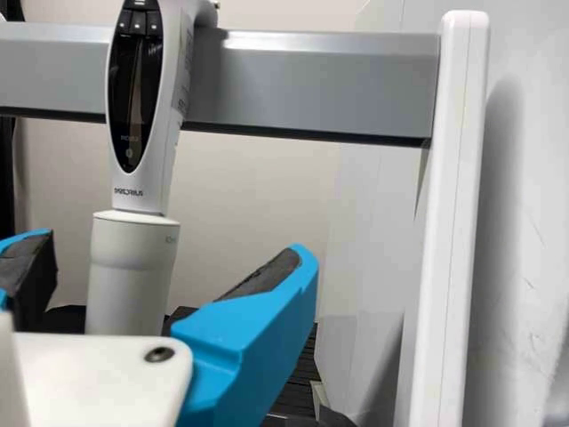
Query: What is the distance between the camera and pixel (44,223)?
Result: 95.5 centimetres
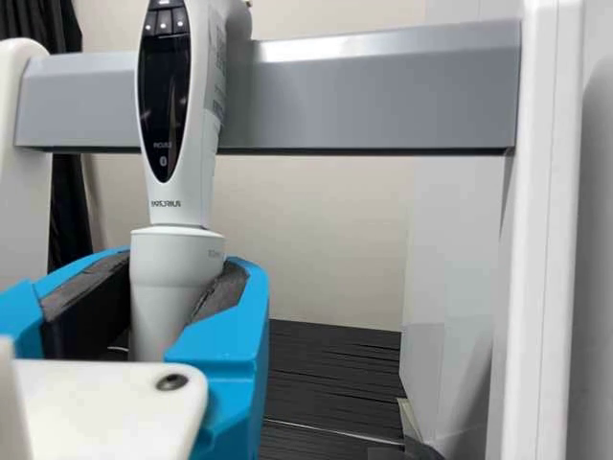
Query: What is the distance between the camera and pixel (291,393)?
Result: 55.3 centimetres
